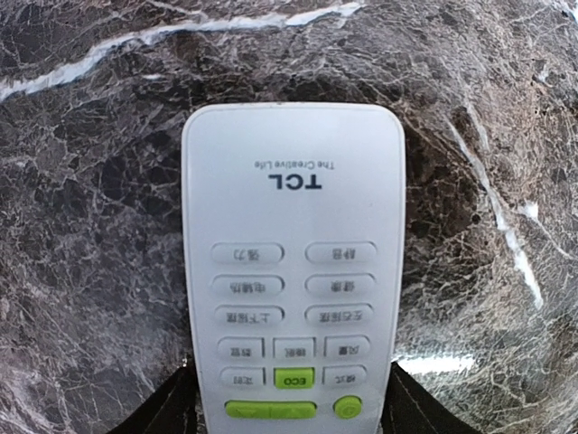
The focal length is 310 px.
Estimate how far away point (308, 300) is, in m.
0.07
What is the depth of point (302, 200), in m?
0.07
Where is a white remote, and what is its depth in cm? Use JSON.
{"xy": [293, 185], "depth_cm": 7.1}
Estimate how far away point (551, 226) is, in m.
0.09
